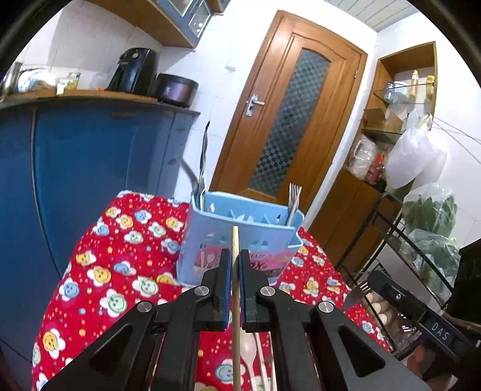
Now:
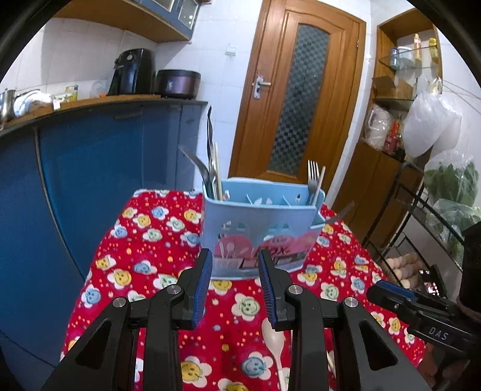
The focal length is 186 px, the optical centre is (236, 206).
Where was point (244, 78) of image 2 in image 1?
[239, 94]
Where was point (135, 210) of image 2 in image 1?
[119, 211]
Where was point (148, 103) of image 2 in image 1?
[144, 105]
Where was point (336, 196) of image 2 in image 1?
[313, 220]
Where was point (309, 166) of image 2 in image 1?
[290, 189]
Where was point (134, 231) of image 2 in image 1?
[116, 231]
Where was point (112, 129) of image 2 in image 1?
[106, 125]
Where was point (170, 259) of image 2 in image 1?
[149, 262]
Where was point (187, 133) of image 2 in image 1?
[176, 141]
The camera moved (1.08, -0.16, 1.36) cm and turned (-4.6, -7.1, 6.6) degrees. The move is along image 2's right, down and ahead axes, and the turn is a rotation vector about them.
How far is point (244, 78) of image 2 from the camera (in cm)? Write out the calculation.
Match in image 1: (239, 94)
Lens distortion: too large to triangulate
Estimated depth ≈ 112.9 cm
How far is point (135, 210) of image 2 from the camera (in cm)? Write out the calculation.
Match in image 1: (119, 211)
Lens distortion: too large to triangulate
Estimated depth ≈ 37.2 cm
